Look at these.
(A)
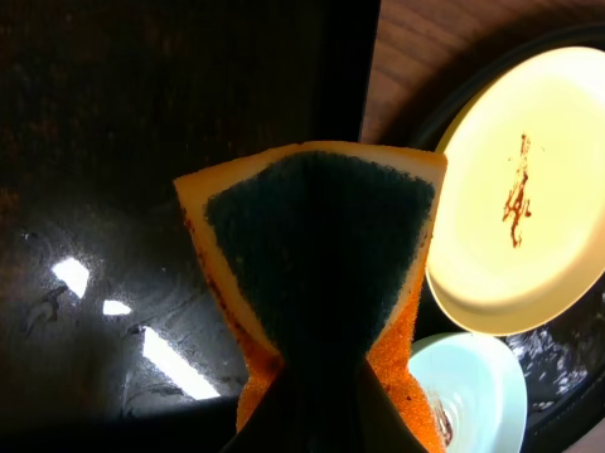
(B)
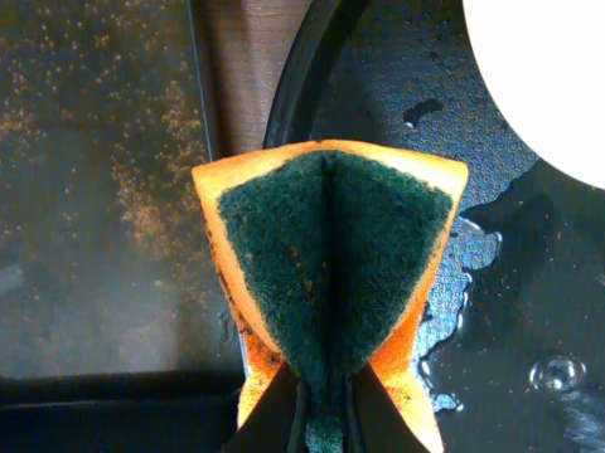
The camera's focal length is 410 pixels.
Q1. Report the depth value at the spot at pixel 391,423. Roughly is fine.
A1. 60 millimeters.

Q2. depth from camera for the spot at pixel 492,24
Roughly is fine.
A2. 152 millimeters.

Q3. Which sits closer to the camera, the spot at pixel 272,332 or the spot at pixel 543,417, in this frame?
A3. The spot at pixel 272,332.

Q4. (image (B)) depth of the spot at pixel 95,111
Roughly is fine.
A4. 179 millimeters.

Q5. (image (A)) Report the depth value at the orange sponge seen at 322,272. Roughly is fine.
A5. 81 millimeters.

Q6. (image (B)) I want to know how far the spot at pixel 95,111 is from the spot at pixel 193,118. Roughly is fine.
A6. 42 millimeters.

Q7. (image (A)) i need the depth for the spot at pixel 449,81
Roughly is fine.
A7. 222 millimeters.

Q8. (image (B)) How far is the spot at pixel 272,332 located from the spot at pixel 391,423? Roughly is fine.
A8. 26 millimeters.

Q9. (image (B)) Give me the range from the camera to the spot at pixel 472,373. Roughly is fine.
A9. 199 millimeters.

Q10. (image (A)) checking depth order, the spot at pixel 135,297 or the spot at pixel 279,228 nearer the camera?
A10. The spot at pixel 279,228.

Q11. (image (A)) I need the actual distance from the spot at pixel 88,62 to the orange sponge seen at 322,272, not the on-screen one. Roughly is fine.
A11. 143 millimeters.

